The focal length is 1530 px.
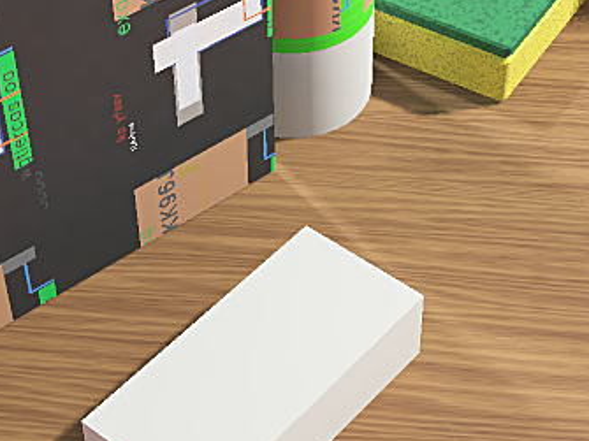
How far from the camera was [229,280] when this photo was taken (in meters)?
0.51

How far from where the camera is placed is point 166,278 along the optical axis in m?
0.51

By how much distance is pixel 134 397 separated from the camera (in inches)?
17.45

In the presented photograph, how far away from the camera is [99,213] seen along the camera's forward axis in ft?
1.63

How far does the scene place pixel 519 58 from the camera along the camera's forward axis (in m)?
0.57

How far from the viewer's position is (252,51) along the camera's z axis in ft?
1.64

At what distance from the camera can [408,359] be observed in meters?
0.48
